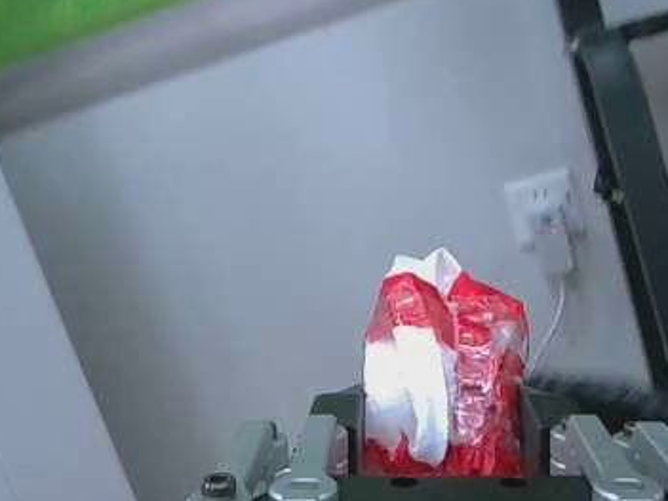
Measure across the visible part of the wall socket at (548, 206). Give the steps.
Real size ≈ 8.2 cm
Edge pixels: (511, 217), (575, 200)
Size in pixels = √((575 − 511)² + (217 − 200)²) = 66 px
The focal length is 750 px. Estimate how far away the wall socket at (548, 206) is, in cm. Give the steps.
Depth = focal length × real size ÷ size in pixels = 750 × 8.2 ÷ 66 = 93.2 cm
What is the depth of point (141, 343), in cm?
107.0
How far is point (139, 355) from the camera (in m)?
1.07
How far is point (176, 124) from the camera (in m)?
0.98
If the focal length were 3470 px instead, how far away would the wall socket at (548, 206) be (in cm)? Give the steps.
Depth = focal length × real size ÷ size in pixels = 3470 × 8.2 ÷ 66 = 431.1 cm
